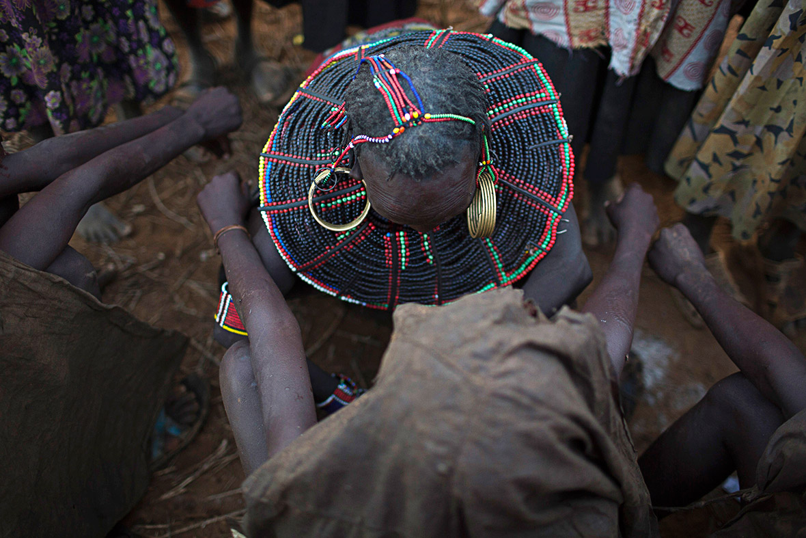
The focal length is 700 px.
Which is farther away in this picture, the spot at 28,20 or the brass hoop earring at 483,208?
Answer:
the spot at 28,20
Depth reading at the spot at 60,47? I need it in cm.
Answer:
108 cm
If you stretched a string from the spot at 60,47 straight to the brass hoop earring at 483,208, how long would it be? I need it in cm.
Answer:
72 cm
What's the camera depth reading for the spot at 13,40? I need it in cm.
Answer:
99 cm
Measure the spot at 28,20 to the spot at 13,40, straight line. I need it in cm.
Answer:
4 cm
How far back from the lens is the spot at 530,460? I need it in cm.
Answer:
55 cm
